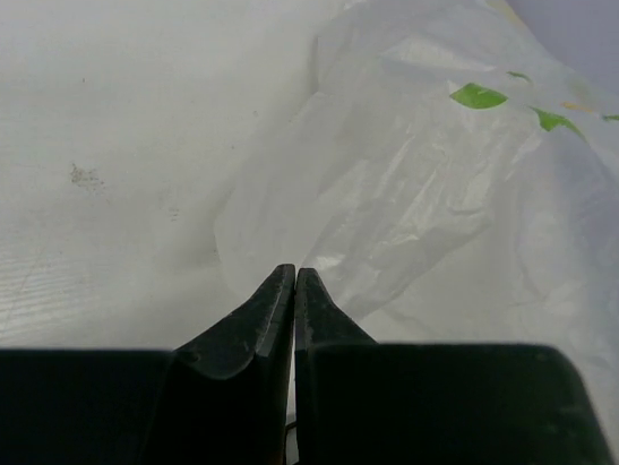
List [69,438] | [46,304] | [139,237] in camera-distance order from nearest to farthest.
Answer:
1. [69,438]
2. [46,304]
3. [139,237]

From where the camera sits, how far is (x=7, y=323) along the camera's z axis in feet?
0.758

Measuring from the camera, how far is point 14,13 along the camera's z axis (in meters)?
0.268

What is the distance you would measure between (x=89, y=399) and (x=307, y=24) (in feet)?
1.437

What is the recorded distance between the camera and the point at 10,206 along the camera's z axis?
244 millimetres

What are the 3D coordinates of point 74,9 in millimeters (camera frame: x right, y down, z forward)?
(-157, -148, 290)

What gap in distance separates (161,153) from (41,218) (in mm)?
86

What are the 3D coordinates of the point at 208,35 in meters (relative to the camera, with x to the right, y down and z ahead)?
(-0.080, -0.156, 0.347)

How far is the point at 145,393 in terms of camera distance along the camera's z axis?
0.033 meters

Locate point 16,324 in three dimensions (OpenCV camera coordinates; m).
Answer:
(-0.155, 0.048, 0.233)

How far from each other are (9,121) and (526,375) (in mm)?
300

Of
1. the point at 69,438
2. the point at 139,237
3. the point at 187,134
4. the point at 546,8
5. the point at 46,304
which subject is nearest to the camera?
the point at 69,438

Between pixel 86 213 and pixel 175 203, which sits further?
pixel 175 203

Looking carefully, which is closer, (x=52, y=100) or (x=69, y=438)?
(x=69, y=438)

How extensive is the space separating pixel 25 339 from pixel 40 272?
1.44 inches

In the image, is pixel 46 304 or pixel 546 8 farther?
pixel 546 8

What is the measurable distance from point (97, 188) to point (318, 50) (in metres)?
0.243

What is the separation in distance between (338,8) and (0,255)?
379 mm

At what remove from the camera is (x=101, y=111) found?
28.4 centimetres

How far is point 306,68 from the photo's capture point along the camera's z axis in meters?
0.401

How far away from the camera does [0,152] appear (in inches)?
9.71

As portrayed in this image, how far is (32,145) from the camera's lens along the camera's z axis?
10.10 inches

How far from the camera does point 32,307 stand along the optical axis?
9.40 inches
